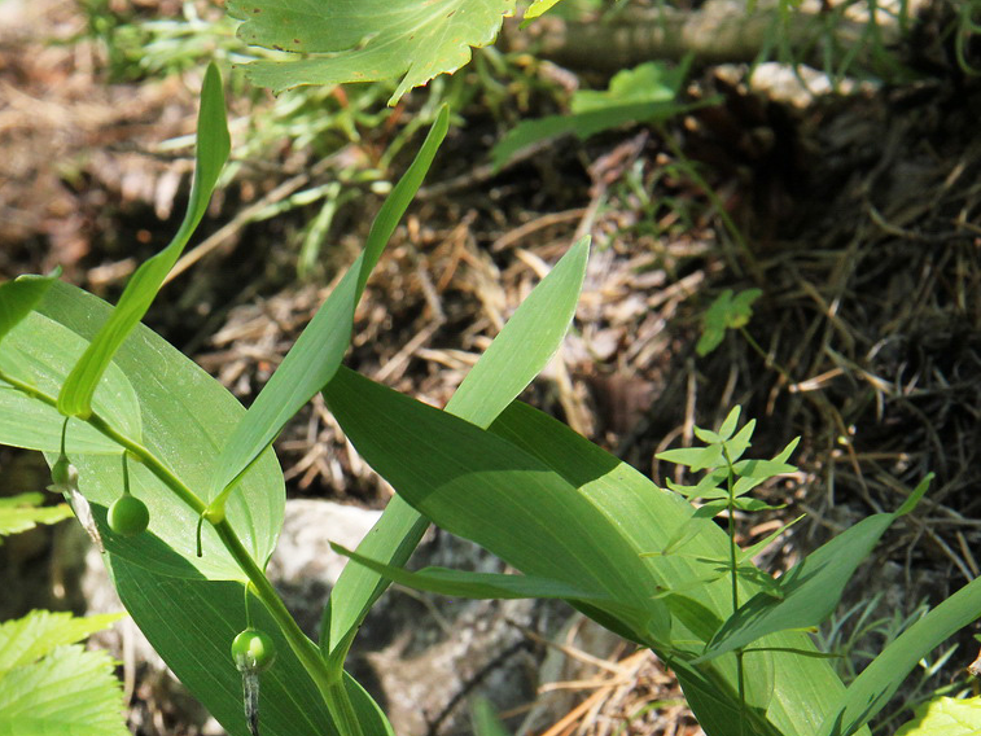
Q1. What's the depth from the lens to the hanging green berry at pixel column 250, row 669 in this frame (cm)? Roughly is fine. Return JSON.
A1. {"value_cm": 23}

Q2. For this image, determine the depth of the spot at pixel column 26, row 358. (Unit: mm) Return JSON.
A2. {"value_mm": 226}

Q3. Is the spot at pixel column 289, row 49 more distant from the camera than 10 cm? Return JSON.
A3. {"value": true}

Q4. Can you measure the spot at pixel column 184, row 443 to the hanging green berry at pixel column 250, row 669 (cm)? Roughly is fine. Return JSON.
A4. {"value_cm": 4}

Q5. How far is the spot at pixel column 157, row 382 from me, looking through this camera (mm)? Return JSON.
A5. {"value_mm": 247}

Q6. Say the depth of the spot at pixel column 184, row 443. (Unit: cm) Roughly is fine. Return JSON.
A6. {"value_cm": 25}

